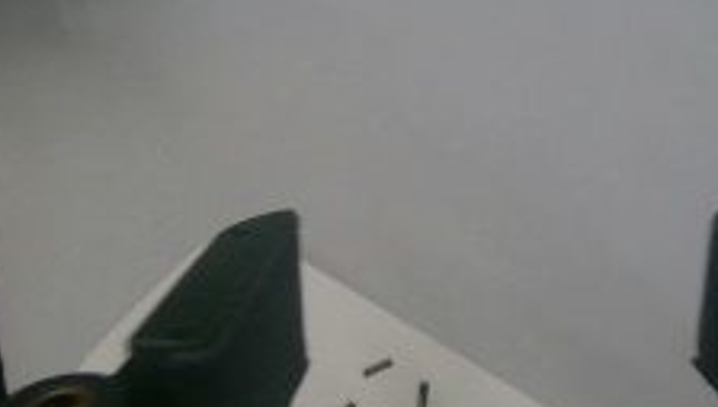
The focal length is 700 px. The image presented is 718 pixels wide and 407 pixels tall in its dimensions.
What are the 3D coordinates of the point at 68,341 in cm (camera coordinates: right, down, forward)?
(-9.2, 4.4, 23.1)

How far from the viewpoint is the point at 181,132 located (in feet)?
0.93

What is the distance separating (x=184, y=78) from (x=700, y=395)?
0.23 m

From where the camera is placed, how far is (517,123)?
10.31 inches

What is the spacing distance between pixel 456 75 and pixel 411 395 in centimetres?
15.2

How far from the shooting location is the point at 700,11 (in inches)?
11.25

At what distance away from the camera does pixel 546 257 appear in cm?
22.4

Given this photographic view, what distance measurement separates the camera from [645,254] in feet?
0.72

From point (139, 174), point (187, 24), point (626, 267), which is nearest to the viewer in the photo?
point (626, 267)

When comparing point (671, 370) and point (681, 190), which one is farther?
point (681, 190)

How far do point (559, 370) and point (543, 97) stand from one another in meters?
0.11

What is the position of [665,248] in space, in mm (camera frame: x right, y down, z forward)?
(100, 15, 219)

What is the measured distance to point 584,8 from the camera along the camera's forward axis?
0.30 meters

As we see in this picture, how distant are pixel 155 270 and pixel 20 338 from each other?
0.151 feet

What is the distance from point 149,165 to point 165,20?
0.09 meters

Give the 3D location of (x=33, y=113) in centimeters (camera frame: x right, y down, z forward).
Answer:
(-13.4, -3.7, 30.3)

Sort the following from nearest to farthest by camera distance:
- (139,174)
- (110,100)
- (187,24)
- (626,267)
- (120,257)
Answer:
1. (626,267)
2. (120,257)
3. (139,174)
4. (110,100)
5. (187,24)

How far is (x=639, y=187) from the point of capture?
23.5cm

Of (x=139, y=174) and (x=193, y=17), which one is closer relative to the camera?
(x=139, y=174)

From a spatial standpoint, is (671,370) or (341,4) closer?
(671,370)

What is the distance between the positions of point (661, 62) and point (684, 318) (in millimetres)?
116

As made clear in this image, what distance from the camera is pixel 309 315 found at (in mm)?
188

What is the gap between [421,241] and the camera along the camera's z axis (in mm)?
235
